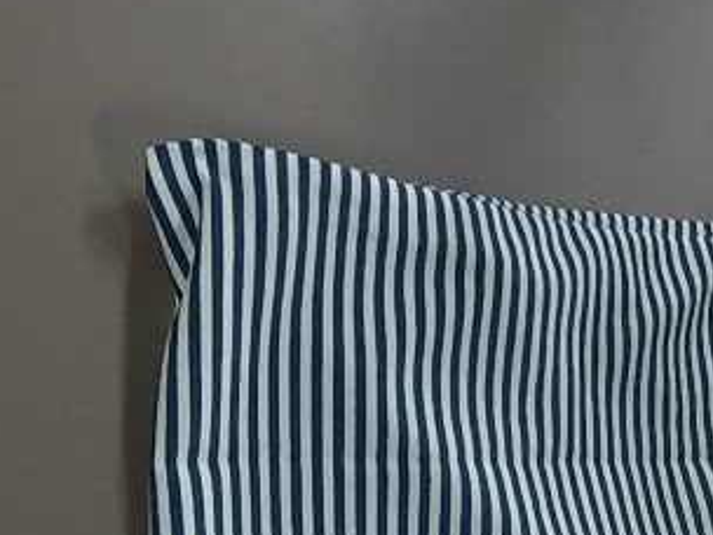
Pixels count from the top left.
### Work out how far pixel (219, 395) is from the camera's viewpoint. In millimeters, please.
About 303 millimeters

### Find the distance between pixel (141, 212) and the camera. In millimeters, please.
About 308 millimeters

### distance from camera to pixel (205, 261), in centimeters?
About 30.7 centimeters

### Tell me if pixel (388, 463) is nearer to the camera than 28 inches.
Yes

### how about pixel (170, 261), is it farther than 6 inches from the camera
Yes

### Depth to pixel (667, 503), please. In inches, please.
About 14.4 inches

